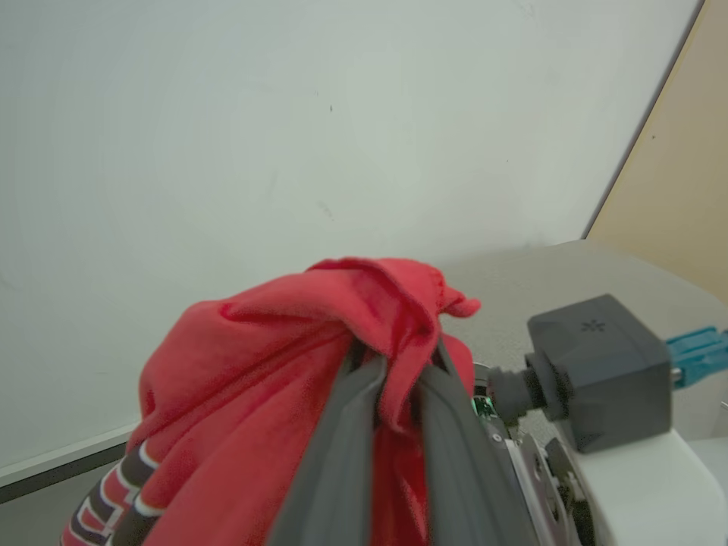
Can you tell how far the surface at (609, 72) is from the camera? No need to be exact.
1.10 meters
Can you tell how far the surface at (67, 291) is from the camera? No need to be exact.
0.47 meters
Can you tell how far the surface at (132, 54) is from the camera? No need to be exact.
0.41 meters
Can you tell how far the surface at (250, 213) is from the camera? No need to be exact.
0.58 meters
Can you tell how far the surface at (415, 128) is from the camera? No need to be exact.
0.71 meters
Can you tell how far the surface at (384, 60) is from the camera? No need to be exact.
0.60 meters
